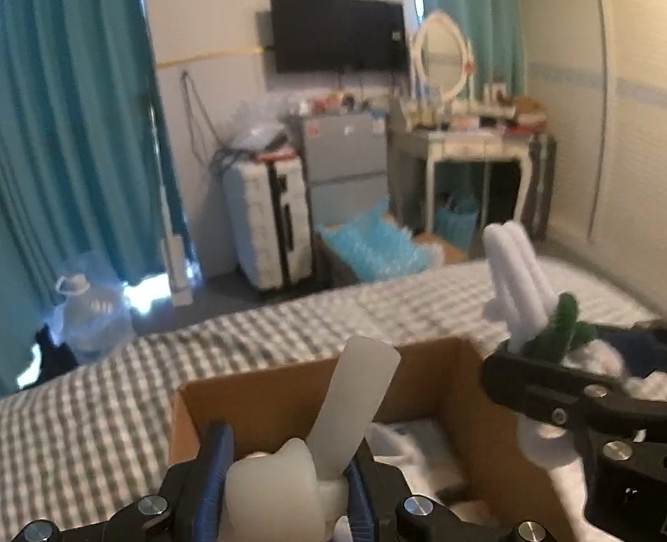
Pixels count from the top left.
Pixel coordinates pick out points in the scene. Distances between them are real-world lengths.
Prompt: How far are pixel (69, 100) and pixel (82, 316) from each other?
Response: 108 centimetres

Prompt: closest to cam between pixel (69, 100) and pixel (502, 379)?
Response: pixel (502, 379)

Prompt: What's the distance from my viewpoint to pixel (358, 517)?
Response: 8 centimetres

Prompt: I'd like the distance from the camera to pixel (54, 193).
Response: 150 centimetres

Prompt: For pixel (308, 34) and pixel (82, 316), which is farther from the camera?
Response: pixel (308, 34)

Prompt: Camera-to-pixel (366, 44) range?
Response: 175 centimetres

